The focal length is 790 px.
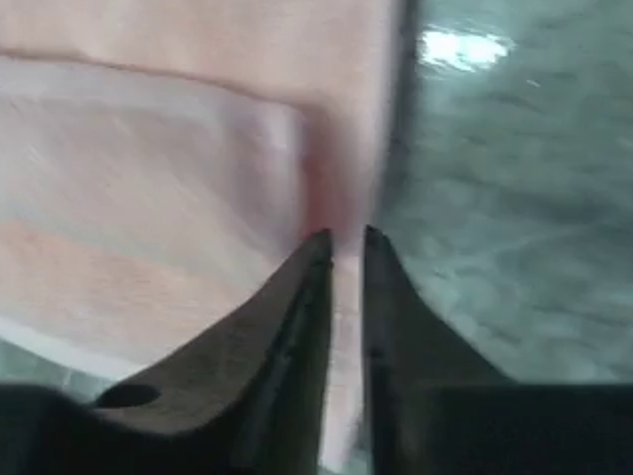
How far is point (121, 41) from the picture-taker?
19.2 centimetres

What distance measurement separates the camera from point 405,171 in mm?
175

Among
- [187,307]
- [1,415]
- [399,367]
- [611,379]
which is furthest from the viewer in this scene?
[187,307]

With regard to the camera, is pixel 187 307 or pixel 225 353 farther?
pixel 187 307

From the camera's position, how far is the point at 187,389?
0.080m

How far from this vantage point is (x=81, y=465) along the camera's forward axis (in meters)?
0.046

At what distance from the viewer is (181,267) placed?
21.7 centimetres

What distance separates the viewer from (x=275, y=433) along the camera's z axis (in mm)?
95

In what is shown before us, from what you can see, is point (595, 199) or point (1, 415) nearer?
point (1, 415)

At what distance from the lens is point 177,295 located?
0.224 m

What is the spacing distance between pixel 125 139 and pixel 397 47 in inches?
3.02

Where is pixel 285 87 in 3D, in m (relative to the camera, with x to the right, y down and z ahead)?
(-0.007, -0.034, 0.174)

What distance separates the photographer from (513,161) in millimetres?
160

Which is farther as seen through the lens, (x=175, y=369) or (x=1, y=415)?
(x=175, y=369)

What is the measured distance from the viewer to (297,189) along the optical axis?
0.591 feet

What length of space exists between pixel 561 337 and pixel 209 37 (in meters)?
0.104

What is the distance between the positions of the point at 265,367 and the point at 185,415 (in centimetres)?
2.0

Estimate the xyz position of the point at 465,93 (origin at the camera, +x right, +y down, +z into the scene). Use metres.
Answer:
(0.031, -0.030, 0.159)

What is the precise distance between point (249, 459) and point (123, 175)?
0.139 metres

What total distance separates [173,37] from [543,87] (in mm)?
87

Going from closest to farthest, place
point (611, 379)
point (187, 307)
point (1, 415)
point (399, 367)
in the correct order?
point (1, 415) < point (399, 367) < point (611, 379) < point (187, 307)

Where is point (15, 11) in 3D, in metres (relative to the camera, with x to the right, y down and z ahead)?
(-0.079, -0.059, 0.206)

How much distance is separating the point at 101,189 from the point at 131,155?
0.057 feet
